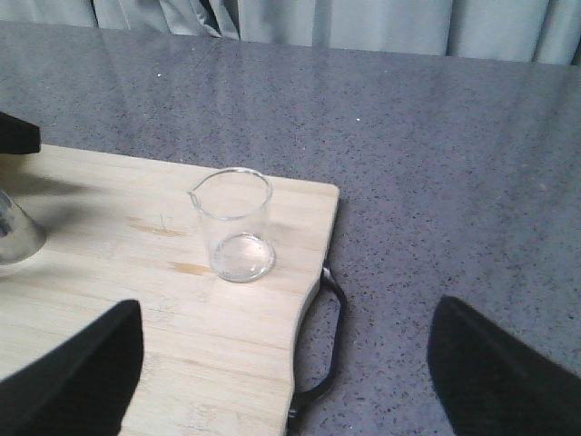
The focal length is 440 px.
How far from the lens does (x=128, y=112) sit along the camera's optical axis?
0.500 metres

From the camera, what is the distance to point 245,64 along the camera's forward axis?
1.965 ft

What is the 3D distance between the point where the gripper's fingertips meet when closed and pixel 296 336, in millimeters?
156

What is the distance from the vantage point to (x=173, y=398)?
23.5 centimetres

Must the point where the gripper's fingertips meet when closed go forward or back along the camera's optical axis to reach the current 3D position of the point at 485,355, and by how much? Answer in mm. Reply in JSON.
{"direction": "back", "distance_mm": 28}

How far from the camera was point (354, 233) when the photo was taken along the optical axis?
35.2cm

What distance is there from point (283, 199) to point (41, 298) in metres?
0.181

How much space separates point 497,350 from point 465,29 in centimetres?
60.0

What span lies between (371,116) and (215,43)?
0.292 metres

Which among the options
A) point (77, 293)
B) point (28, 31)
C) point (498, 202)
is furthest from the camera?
point (28, 31)

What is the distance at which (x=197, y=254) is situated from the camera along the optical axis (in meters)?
0.314

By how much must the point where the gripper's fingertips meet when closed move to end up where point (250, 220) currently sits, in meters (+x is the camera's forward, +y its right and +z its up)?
(0.148, -0.027, 0.025)

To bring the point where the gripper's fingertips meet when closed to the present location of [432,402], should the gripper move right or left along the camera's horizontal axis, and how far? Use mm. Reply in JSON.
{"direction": "right", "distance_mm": 77}

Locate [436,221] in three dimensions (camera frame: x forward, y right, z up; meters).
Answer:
(0.362, 0.116, -0.011)

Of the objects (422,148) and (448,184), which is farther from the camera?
(422,148)

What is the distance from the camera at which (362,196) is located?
38.7 cm

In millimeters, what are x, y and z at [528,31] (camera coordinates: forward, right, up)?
(569, 298, 224)

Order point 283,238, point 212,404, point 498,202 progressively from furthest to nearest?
1. point 498,202
2. point 283,238
3. point 212,404

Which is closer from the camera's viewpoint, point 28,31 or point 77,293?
point 77,293

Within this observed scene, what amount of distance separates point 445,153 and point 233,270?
0.827 feet

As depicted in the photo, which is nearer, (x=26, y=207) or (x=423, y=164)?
(x=26, y=207)

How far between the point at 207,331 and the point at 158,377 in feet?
0.120

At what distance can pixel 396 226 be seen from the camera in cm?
35.8

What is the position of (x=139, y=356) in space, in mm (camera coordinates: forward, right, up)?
(107, -37, -35)

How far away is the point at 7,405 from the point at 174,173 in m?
0.328

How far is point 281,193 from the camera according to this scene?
36.3 centimetres

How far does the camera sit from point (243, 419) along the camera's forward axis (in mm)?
226
